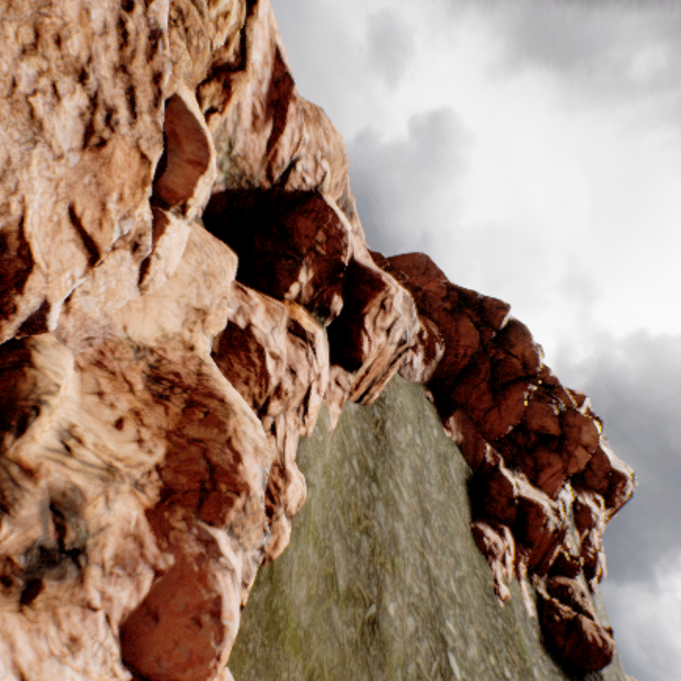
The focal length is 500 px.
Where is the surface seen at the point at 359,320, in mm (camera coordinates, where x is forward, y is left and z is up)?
(23471, -836, 875)

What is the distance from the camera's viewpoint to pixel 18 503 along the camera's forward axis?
23.0 ft

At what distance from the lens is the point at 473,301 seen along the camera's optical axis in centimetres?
4818

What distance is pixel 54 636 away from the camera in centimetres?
734

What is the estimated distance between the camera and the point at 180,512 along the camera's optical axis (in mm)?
9769

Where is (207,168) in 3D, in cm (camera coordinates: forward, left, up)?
(1199, 315, 402)

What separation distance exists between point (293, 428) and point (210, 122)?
35.2 feet

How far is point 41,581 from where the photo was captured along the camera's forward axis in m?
7.48

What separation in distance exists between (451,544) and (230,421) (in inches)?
1071

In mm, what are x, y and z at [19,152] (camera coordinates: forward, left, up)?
(5913, 3794, 2200)

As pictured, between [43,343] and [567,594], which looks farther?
[567,594]

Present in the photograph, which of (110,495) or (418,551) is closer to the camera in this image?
(110,495)

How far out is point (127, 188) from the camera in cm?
754

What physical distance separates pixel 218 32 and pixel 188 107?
3747 mm

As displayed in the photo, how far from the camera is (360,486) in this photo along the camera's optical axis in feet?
80.3

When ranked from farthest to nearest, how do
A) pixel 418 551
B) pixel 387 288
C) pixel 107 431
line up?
pixel 418 551 → pixel 387 288 → pixel 107 431

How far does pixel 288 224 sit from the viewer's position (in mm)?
20993

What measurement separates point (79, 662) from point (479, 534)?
3650cm

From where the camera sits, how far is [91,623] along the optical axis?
781 centimetres

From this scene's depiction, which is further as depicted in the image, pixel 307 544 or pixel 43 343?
pixel 307 544

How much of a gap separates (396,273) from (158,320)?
4630 centimetres

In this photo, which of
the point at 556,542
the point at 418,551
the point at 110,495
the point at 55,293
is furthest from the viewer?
the point at 556,542

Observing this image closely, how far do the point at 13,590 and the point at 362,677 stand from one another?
16.3 m
